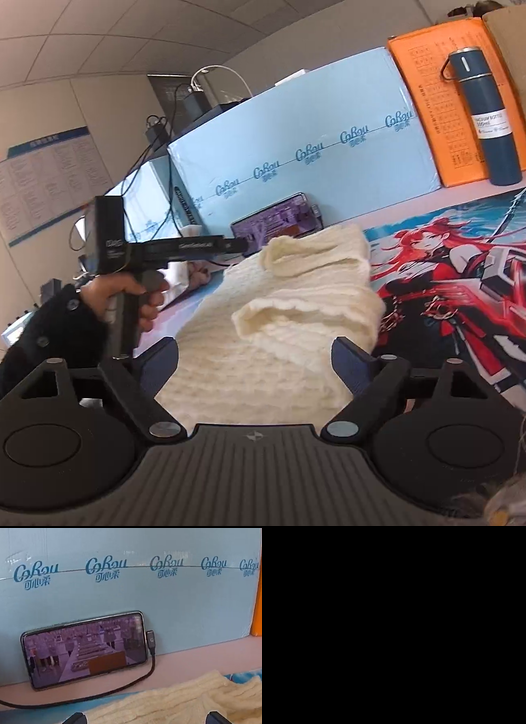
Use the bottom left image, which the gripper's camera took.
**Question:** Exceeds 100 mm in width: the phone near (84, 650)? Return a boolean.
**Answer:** false

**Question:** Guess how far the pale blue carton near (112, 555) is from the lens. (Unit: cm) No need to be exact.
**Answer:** 30 cm

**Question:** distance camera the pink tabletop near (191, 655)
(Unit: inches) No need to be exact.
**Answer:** 16 in

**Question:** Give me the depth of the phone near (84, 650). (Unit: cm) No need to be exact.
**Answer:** 31 cm

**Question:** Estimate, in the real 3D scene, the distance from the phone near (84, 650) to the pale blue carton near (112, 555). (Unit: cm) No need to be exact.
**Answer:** 12 cm

